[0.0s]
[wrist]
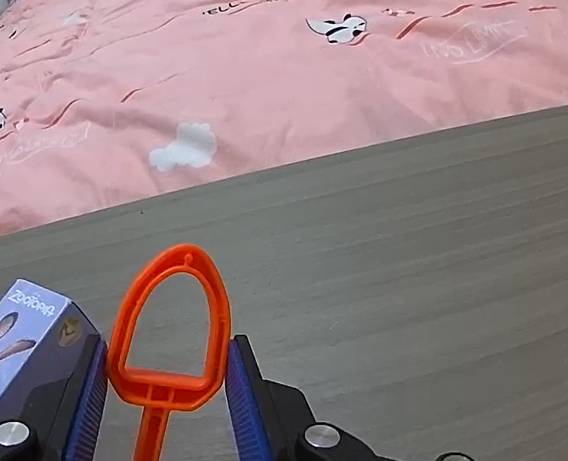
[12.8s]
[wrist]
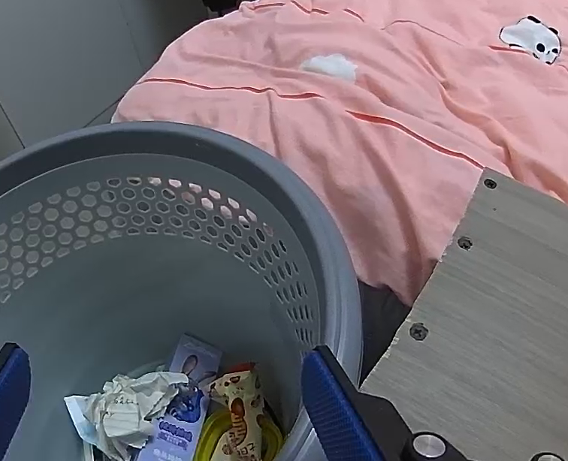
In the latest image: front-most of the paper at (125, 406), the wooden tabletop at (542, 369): The wooden tabletop
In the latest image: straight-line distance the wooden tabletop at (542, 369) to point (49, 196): 30.6 cm
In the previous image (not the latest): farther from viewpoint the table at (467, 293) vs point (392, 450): The table at (467, 293)
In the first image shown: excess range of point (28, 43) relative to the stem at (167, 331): 70.8 cm
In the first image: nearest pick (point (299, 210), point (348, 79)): Point (299, 210)
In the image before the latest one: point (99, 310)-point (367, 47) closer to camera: Point (99, 310)
